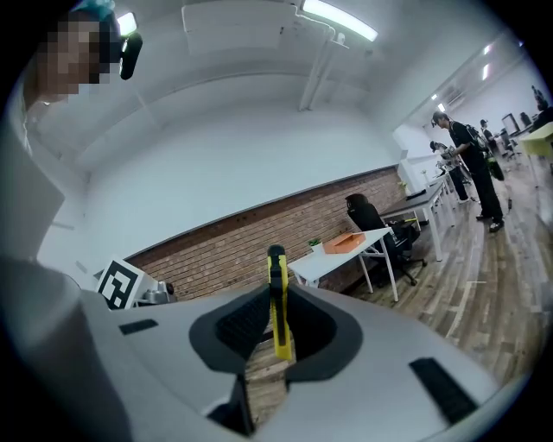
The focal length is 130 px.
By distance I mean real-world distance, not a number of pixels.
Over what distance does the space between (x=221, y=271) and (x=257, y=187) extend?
98.4cm

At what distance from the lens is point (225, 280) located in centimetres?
126.4

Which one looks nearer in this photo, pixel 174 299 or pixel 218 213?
pixel 174 299

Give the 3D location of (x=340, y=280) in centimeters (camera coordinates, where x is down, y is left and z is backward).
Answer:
(78.2, -80.8, -151.5)

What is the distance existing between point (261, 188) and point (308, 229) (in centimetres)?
71.8

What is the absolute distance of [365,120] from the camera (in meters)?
2.127

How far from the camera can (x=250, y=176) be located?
138.6 cm

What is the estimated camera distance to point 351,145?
5.957 feet

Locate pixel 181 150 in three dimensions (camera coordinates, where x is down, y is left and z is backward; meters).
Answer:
(-0.876, 1.213, -1.283)

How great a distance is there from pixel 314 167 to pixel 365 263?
5.008ft

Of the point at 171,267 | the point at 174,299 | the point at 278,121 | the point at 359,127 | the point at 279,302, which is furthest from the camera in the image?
the point at 359,127

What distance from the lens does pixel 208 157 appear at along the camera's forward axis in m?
1.336

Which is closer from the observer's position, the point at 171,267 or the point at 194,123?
the point at 171,267

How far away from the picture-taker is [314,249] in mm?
1134

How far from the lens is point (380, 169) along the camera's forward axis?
1.959 metres

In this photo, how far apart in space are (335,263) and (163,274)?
1.741 metres

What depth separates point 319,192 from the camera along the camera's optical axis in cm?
166.6

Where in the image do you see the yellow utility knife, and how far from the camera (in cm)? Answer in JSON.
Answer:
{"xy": [279, 319], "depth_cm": 10.2}
